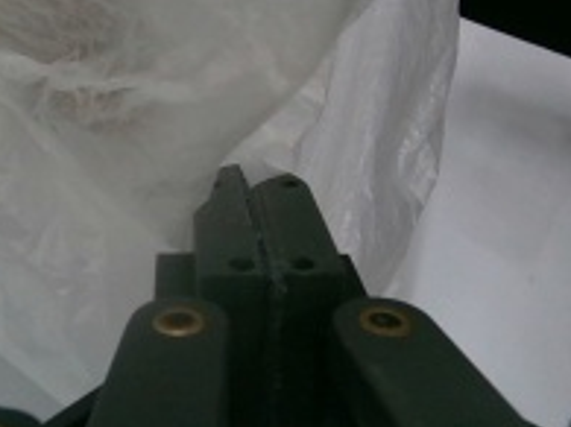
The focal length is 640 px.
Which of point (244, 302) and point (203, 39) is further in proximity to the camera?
point (203, 39)

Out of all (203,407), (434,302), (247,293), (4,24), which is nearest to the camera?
(203,407)

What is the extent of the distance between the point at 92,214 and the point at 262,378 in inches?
2.37

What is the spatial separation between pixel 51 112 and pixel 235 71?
0.038 meters

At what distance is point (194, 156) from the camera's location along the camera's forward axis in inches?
4.94

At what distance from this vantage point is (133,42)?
0.120m

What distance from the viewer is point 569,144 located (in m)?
0.434

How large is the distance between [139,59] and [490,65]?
1.424ft

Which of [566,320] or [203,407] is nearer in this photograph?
[203,407]

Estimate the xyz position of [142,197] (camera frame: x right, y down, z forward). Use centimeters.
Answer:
(-2.9, -0.3, 12.5)

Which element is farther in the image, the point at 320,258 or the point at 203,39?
the point at 203,39

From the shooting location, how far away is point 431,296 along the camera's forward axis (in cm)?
27.4

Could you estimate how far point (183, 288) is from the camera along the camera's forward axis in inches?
3.38

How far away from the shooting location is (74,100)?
118 mm

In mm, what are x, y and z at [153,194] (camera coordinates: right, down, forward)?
(-26, -4, 125)

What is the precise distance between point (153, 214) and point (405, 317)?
0.210 feet

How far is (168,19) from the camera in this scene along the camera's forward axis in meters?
0.120

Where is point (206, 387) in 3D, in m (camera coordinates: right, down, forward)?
(-0.008, 0.017, 0.062)

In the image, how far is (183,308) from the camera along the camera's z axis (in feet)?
0.242

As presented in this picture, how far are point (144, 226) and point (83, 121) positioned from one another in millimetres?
24

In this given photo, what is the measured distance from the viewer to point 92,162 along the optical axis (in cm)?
12.3

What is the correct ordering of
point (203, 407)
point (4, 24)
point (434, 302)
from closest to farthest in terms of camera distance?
point (203, 407) → point (4, 24) → point (434, 302)

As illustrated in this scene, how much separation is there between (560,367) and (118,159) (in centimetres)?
20.9
